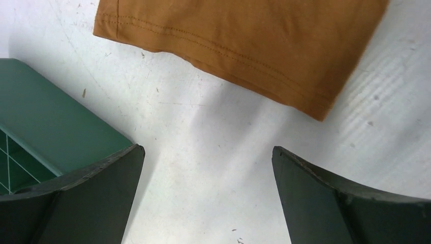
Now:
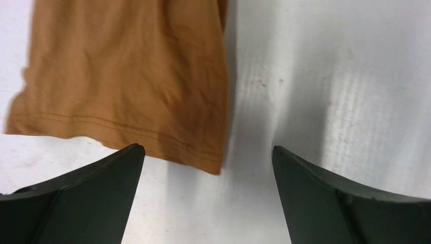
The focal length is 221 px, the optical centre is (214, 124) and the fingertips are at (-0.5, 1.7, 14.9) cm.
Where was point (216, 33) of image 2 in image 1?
out of view
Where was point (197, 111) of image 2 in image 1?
[325, 48]
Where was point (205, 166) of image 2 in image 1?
[311, 110]
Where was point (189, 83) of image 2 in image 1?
[324, 13]
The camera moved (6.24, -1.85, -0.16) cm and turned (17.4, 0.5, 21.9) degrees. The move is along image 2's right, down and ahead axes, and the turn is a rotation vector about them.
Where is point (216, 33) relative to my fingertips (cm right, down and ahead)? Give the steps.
Match in image 1: out of view, so can't triangulate
Depth ≈ 14.5 cm
Right of the camera = (x − centre x) × depth ÷ focal length = (216 − 214) × 14.5 ÷ 221 = 0.1 cm
Down from the camera = (y − centre y) × depth ÷ focal length = (33 − 124) × 14.5 ÷ 221 = -6.0 cm
Offset = (right, down, depth) − fingertips = (0.1, -6.0, 14.5) − (-0.5, 1.7, 14.9) = (0.6, -7.7, -0.4) cm
If I closed now, would that point be between the fingertips? no
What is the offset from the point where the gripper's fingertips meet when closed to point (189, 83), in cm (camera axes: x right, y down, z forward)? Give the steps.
Match in image 1: (324, 13)
Lens distortion: small
Without the rotation = (324, 13) rotated by (-17.4, -0.5, -21.9) degrees = (277, 59)
Parallax in x = 277 − 189 = 88 px
Pixels from centre = 277 − 214 = 63 px
Depth = (focal length × move right − pixels from centre × move ahead) ÷ parallax = (221 × 6.24 − 63 × (-0.16)) ÷ 88 = (1379.04 − (-10.08)) ÷ 88 = 1389.12 ÷ 88 = 15.8 cm
Right of the camera = (x − centre x) × depth ÷ focal length = (189 − 214) × 15.8 ÷ 221 = -1.8 cm
Down from the camera = (y − centre y) × depth ÷ focal length = (83 − 124) × 15.8 ÷ 221 = -2.9 cm
Offset = (right, down, depth) − fingertips = (-1.8, -2.9, 15.8) − (-0.5, 1.7, 14.9) = (-1.3, -4.6, 0.9) cm
If I closed now, would that point be between the fingertips? no
